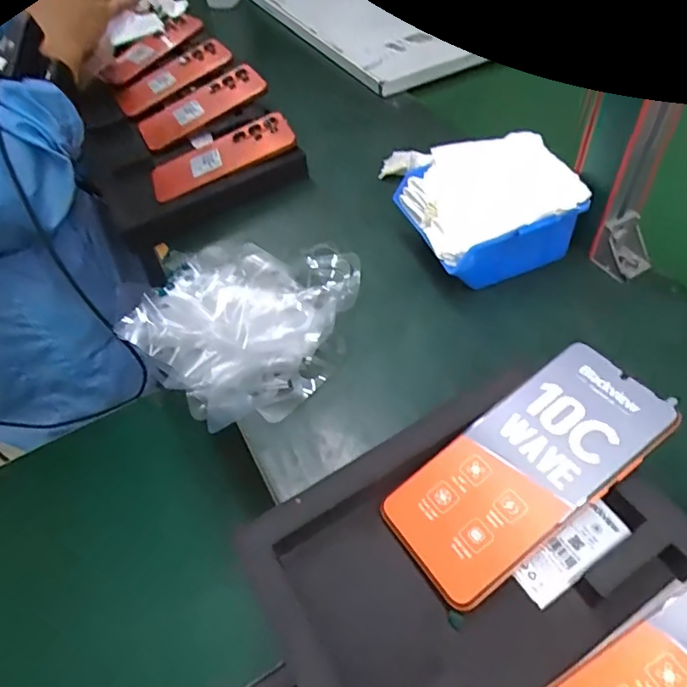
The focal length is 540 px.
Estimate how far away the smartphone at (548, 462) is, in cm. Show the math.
Edges: (416, 564), (633, 378)
Real size across the line of sight ≈ 16.8 cm
Size in the image = √((633 − 416)² + (564 − 378)²) = 286 px
Distance = focal length × real size ÷ size in the image = 540 × 16.8 ÷ 286 = 31.7 cm
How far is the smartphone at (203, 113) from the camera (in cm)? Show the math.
Edges: (144, 141), (259, 74)
Real size across the line of sight ≈ 17.3 cm
Size in the image = √((259 − 144)² + (141 − 74)²) = 133 px
Distance = focal length × real size ÷ size in the image = 540 × 17.3 ÷ 133 = 70.2 cm
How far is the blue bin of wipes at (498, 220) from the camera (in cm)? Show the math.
Edges: (379, 174), (591, 197)
Real size across the line of sight ≈ 19.9 cm
Size in the image = √((591 − 379)² + (197 − 174)²) = 213 px
Distance = focal length × real size ÷ size in the image = 540 × 19.9 ÷ 213 = 50.5 cm
